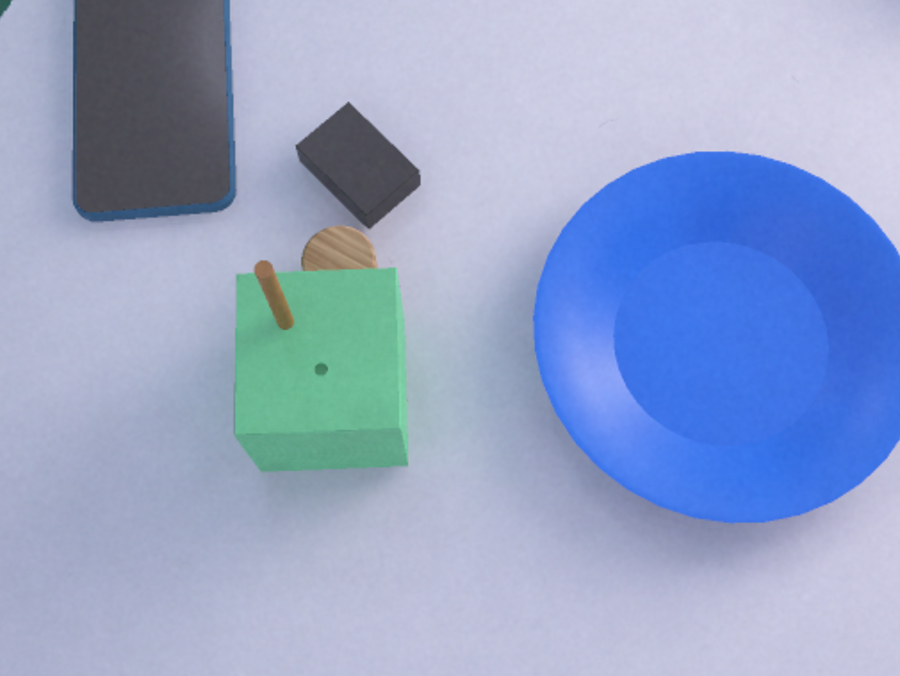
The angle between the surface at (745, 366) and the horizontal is 0°.
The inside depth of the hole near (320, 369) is 3 mm.
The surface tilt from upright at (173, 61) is 90°.
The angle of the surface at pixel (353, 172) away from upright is 90°.
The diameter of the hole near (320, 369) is 5 mm.
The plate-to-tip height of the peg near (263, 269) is 58 mm.
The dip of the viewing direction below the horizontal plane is 72°.
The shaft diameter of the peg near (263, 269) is 7 mm.
